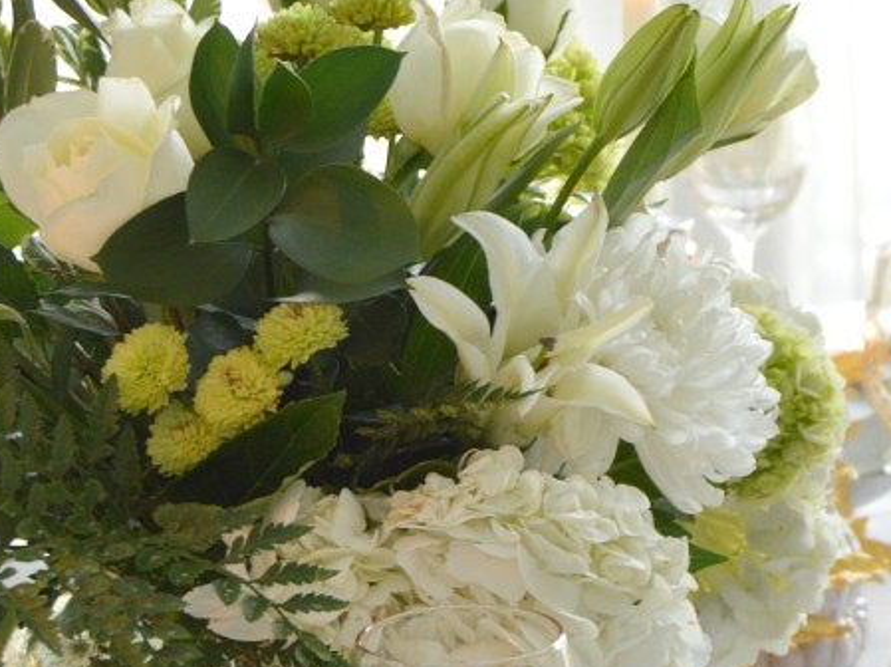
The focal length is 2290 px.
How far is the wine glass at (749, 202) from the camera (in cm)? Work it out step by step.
Edge pixels: (699, 160), (753, 267)
Actual size ≈ 9.8 cm
Size in pixels = √((753 - 699)² + (267 - 160)²) = 120 px
Distance = focal length × actual size / size in pixels = 2290 × 9.8 / 120 = 187.0 cm
